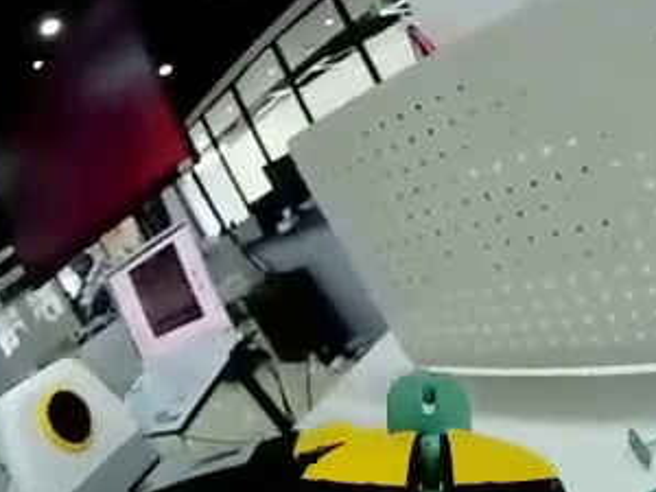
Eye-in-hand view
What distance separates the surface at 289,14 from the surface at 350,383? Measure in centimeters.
Around 430.8 cm
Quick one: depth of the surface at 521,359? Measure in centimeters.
Around 49.5 cm
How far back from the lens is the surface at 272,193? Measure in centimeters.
Around 306.8 cm
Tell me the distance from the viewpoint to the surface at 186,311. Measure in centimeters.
Around 90.2 cm
